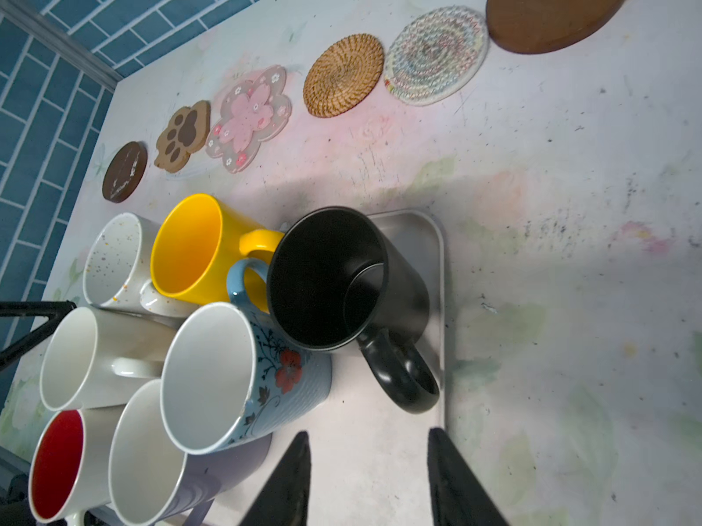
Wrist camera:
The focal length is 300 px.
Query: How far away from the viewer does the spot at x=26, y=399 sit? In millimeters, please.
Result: 504
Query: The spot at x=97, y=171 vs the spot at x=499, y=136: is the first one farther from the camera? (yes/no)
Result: Yes.
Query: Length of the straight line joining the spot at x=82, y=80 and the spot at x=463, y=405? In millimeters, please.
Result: 978
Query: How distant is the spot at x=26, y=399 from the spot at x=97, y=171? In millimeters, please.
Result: 403
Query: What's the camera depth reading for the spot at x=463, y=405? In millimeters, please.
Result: 205
